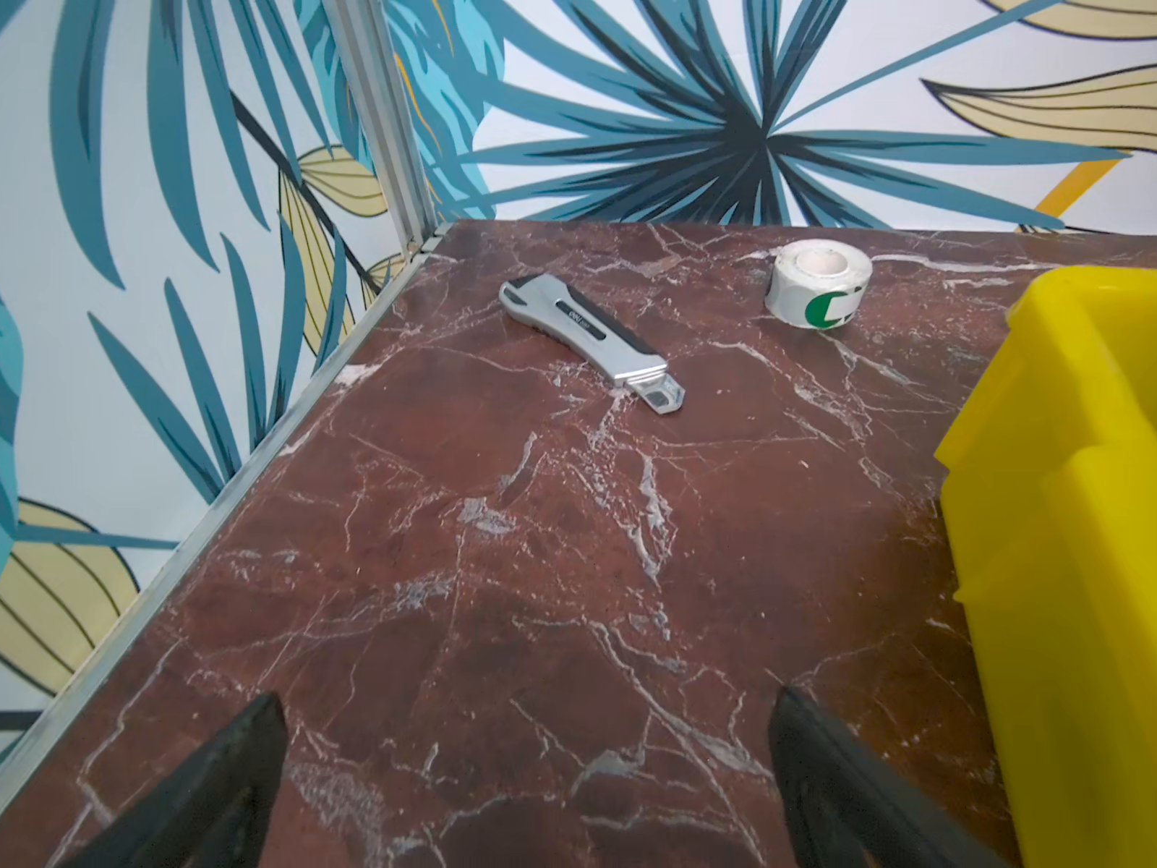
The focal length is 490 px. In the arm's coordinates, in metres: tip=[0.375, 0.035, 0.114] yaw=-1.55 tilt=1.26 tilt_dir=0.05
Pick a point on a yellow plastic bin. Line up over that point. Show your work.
Yellow plastic bin: at (1098, 444)
Where the gripper would land: (551, 821)
Offset right in the picture ≈ 0.145 m
Offset up in the picture ≈ 0.051 m
Picture right, in the arm's axes = (cos(yaw), sin(yaw)) = (cos(-1.55), sin(-1.55)) = (0.021, -1.000)
Picture up, in the arm's axes = (-sin(yaw), cos(yaw)) = (1.000, 0.021)
Move = offset right · picture right + offset up · picture up = 0.145 · (0.021, -1.000) + 0.051 · (1.000, 0.021) = (0.054, -0.144) m
Goal = tip + move = (0.375, 0.035) + (0.054, -0.144) = (0.429, -0.109) m
Length of the move = √(0.054² + (-0.144)²) = 0.154 m
Lined up before moving (within 0.02 m)? 0.154 ≥ 0.02, so no
